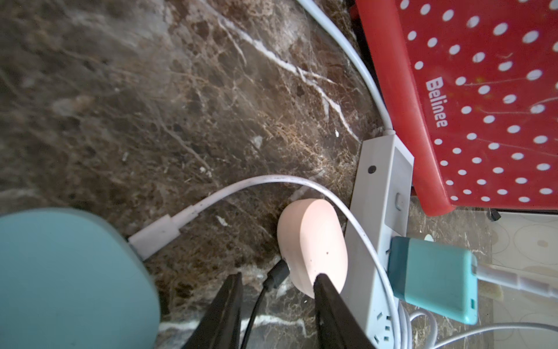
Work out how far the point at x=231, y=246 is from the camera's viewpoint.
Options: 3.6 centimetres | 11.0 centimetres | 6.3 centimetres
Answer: 11.0 centimetres
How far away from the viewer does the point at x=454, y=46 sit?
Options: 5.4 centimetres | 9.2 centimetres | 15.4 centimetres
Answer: 15.4 centimetres
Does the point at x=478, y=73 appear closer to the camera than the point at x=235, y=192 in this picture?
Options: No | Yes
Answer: No
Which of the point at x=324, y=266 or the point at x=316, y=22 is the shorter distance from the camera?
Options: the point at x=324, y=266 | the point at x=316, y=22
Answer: the point at x=324, y=266
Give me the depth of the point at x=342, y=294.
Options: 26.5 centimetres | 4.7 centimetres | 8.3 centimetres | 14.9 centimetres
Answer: 14.9 centimetres
